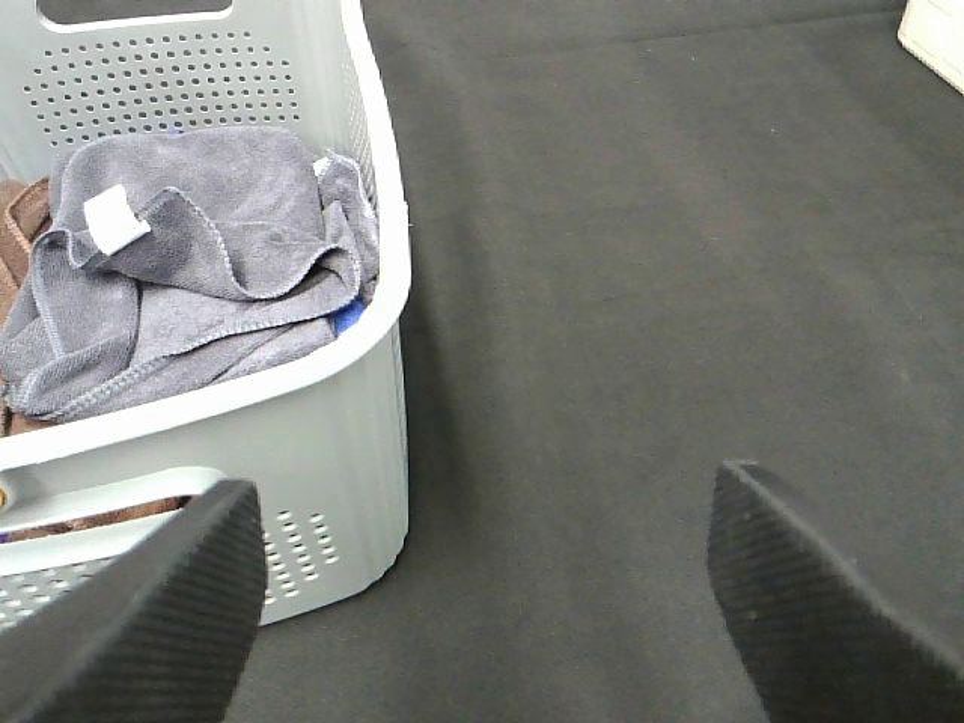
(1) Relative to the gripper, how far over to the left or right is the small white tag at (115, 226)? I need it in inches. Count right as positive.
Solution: -7.0
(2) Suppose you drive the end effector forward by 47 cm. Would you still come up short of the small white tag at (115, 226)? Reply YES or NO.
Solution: NO
